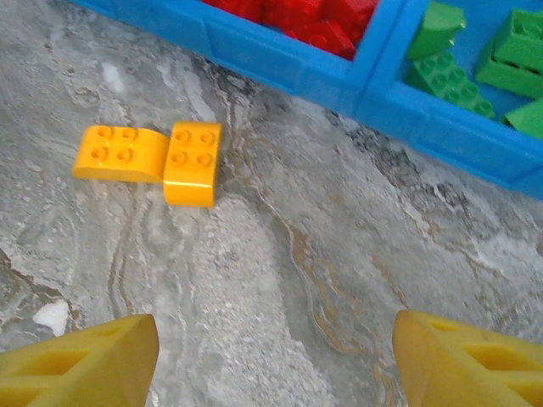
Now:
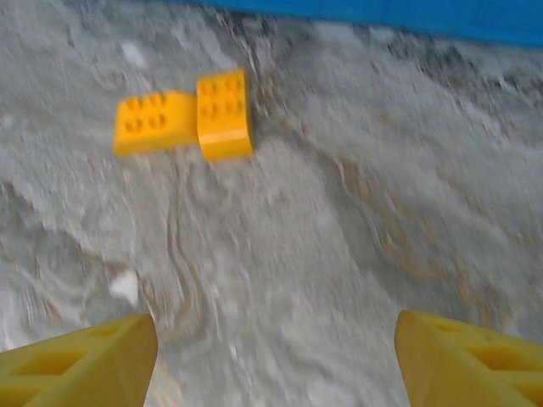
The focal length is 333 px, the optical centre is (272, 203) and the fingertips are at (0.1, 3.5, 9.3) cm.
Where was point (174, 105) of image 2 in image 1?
[146, 143]
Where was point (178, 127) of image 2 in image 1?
[145, 165]
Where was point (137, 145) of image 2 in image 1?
[99, 171]
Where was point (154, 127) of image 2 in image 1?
[121, 159]
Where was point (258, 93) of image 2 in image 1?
[229, 148]
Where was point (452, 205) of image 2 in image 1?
[380, 290]
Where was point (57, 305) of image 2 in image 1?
out of view
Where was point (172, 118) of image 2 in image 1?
[141, 154]
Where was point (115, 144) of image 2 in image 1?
[75, 165]
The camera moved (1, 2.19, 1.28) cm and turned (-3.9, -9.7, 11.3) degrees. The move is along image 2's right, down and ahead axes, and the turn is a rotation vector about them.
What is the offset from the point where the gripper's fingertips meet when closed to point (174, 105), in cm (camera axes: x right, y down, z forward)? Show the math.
In image 1: (146, 143)
Lens distortion: small
Corrected for the turn = (146, 143) rotated by (3.9, 9.7, -11.3) degrees = (195, 143)
Parallax in y = 143 - 105 = 38 px
Pixels from centre = 143 - 203 = -60 px
Depth = (focal length * move down - pixels from centre * move ahead) / parallax = (333 * 2.19 - (-60) * 1.28) / 38 = (729.27 - (-76.8)) / 38 = 806.07 / 38 = 21.2 cm
Right of the camera = (x - centre x) * depth / focal length = (174 - 272) * 21.2 / 333 = -6.2 cm
Down from the camera = (y - centre y) * depth / focal length = (105 - 203) * 21.2 / 333 = -6.2 cm
Offset = (right, down, depth) - fingertips = (-6.2, -6.2, 21.2) - (0.1, 3.5, 9.3) = (-6.3, -9.7, 11.9) cm
Between the fingers? no
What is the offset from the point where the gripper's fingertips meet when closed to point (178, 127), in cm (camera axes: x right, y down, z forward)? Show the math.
In image 1: (145, 165)
Lens distortion: small
Corrected for the turn = (145, 165) rotated by (3.9, 9.7, -11.3) degrees = (198, 164)
Parallax in y = 164 - 127 = 37 px
Pixels from centre = 164 - 203 = -39 px
Depth = (focal length * move down - pixels from centre * move ahead) / parallax = (333 * 2.19 - (-39) * 1.28) / 37 = (729.27 - (-49.92)) / 37 = 779.19 / 37 = 21.1 cm
Right of the camera = (x - centre x) * depth / focal length = (178 - 272) * 21.1 / 333 = -6.0 cm
Down from the camera = (y - centre y) * depth / focal length = (127 - 203) * 21.1 / 333 = -4.8 cm
Offset = (right, down, depth) - fingertips = (-6.0, -4.8, 21.1) - (0.1, 3.5, 9.3) = (-6.1, -8.3, 11.8) cm
Between the fingers? no
